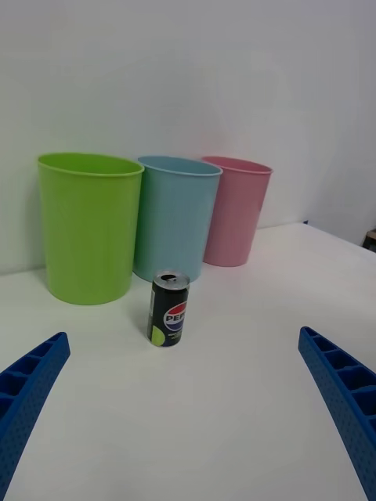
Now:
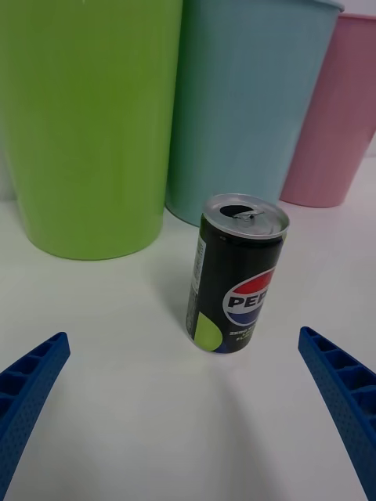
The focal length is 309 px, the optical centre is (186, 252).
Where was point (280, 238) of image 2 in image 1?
[186, 288]
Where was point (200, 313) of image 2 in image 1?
[153, 326]
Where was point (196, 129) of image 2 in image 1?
[149, 229]
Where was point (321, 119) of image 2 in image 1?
[223, 217]
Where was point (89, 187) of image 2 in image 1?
[94, 265]
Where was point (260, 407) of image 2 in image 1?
[182, 367]
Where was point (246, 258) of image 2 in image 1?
[172, 298]
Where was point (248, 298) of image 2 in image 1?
[174, 316]
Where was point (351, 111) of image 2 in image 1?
[238, 213]
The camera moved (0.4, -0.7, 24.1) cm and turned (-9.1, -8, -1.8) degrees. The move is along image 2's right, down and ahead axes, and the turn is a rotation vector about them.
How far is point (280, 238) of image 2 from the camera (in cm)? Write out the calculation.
In image 1: (186, 288)
Lens distortion: small
Without the rotation = (186, 288) rotated by (9.1, 8, 1.8) degrees = (229, 239)
Parallax in x = 229 - 280 = -51 px
Pixels from centre = 229 - 186 = 43 px
Depth = (focal length × move right - pixels from centre × move ahead) / parallax = (309 × 0.4 - 43 × 24.1) / (-51) = (123.6 - 1036.3) / (-51) = -912.7 / (-51) = 17.9 cm
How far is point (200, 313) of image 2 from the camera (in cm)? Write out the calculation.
In image 1: (153, 326)
Lens distortion: small
Without the rotation = (153, 326) rotated by (9.1, 8, 1.8) degrees = (195, 275)
Parallax in y = 275 - 313 = -38 px
Pixels from centre = 275 - 252 = 23 px
Depth = (focal length × move down - pixels from centre × move ahead) / parallax = (309 × (-0.7) - 23 × 24.1) / (-38) = (-216.3 - 554.3) / (-38) = -770.6 / (-38) = 20.3 cm
